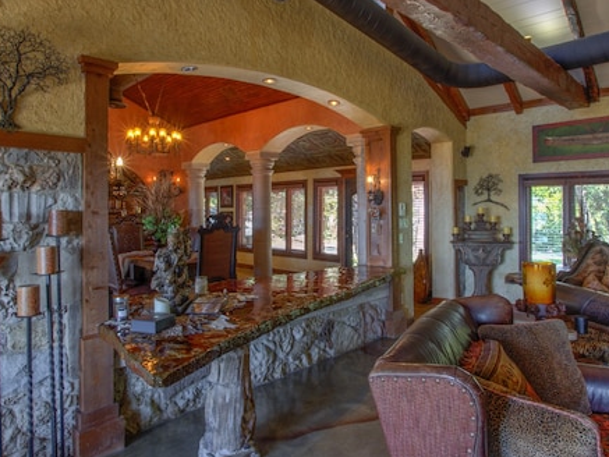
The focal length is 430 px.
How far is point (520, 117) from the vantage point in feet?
18.6

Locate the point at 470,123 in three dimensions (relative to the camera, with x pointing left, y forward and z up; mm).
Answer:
(-2449, 6147, 1560)

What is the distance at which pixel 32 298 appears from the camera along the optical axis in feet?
6.79

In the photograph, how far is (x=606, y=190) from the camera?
5.12m

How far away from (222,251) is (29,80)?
9.14ft

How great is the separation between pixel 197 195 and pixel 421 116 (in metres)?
4.25

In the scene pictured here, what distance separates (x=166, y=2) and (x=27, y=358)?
224cm

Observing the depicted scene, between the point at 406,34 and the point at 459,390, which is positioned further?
the point at 406,34

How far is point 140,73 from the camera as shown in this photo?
9.30ft

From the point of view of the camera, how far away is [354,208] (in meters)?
8.29

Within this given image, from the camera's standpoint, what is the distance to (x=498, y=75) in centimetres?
436

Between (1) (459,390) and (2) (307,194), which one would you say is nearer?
(1) (459,390)

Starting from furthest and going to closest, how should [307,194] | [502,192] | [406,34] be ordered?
[307,194] > [502,192] > [406,34]

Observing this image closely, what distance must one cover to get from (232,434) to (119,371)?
2.67 ft

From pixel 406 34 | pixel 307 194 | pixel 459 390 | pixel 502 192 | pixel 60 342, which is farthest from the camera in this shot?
pixel 307 194

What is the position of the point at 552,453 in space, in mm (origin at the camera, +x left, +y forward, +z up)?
(-755, 1318, -681)

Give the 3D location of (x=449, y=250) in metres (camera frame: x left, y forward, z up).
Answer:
(-2.07, 6.04, -0.30)

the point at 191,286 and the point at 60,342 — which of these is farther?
the point at 191,286

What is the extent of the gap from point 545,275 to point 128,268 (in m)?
4.34

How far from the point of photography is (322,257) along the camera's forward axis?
29.0 feet

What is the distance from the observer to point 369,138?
4624mm

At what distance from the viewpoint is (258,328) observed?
2287 millimetres

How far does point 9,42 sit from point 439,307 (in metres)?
2.57
